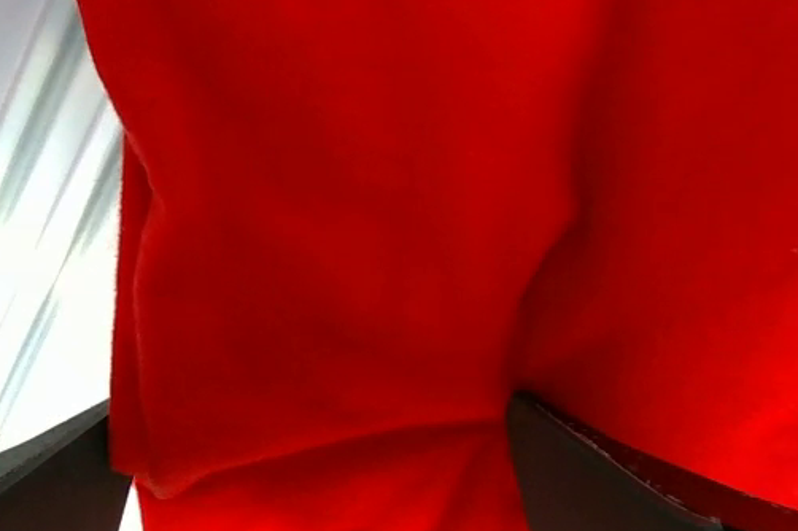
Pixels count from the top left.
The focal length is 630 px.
the red cloth located at column 437, row 178 side relative to gripper (left/right) = right
end effector to the red cloth located at column 437, row 178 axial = 1.8 cm
